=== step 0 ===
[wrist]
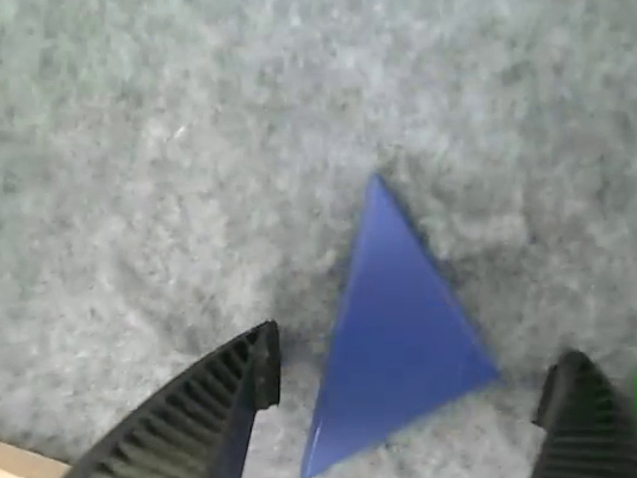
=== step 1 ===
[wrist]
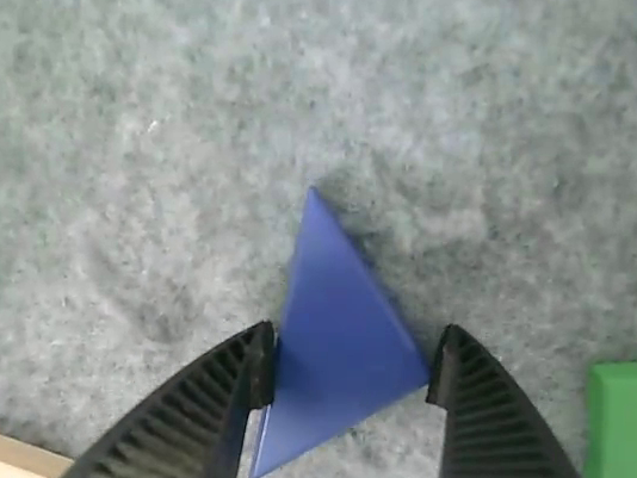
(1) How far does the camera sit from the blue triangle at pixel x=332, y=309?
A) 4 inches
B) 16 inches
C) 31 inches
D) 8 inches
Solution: A) 4 inches
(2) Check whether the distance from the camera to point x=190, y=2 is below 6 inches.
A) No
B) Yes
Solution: B) Yes
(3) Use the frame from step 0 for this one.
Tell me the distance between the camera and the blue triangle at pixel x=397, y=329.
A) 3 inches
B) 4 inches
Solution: B) 4 inches
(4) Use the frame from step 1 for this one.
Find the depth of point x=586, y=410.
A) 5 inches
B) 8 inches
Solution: A) 5 inches
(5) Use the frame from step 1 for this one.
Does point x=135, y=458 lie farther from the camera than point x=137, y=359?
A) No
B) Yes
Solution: A) No
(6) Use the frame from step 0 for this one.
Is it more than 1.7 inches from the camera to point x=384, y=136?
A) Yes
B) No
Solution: A) Yes
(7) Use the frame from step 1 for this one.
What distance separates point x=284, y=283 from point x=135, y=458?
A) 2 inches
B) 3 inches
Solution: A) 2 inches
